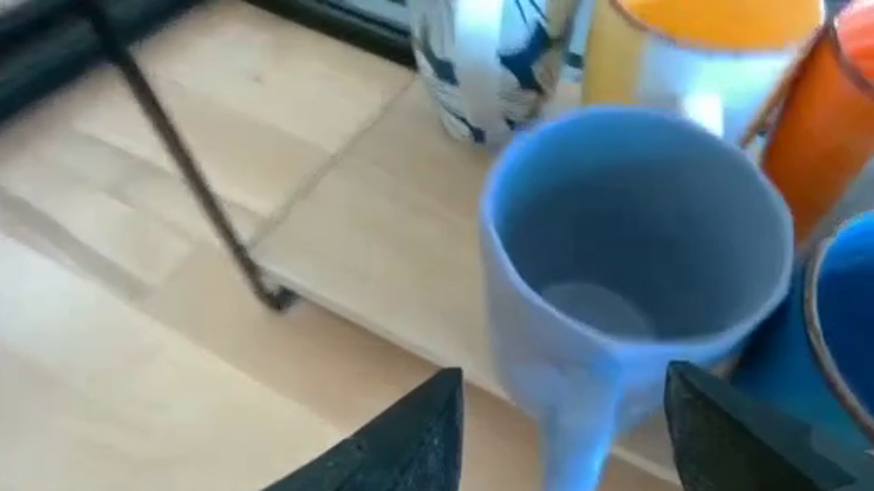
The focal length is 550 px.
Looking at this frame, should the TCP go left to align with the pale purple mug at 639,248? no
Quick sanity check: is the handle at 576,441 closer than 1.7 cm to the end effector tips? no
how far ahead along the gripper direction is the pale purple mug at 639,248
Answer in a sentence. The forward distance from the fingertips along the approach axis to the pale purple mug at 639,248 is 96 mm.
